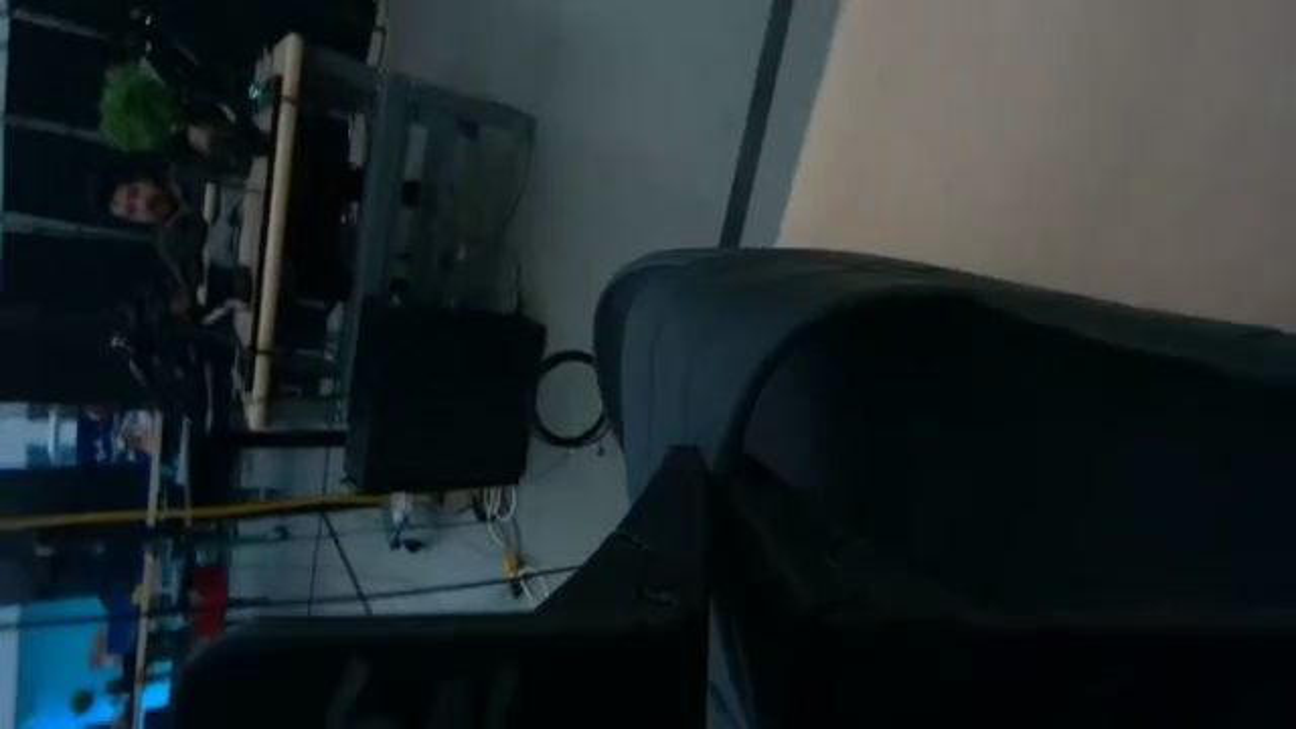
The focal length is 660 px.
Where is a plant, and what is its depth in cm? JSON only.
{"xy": [136, 102], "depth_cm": 197.5}
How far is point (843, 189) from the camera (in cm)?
36.1
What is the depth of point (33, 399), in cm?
257.2
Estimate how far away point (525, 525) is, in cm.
224.3
